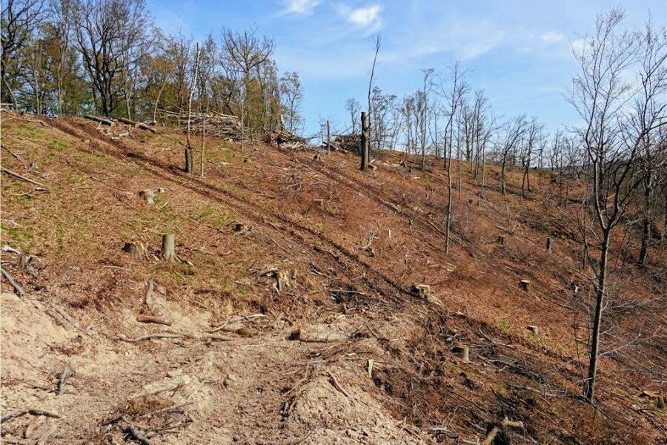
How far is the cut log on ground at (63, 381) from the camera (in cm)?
429.7
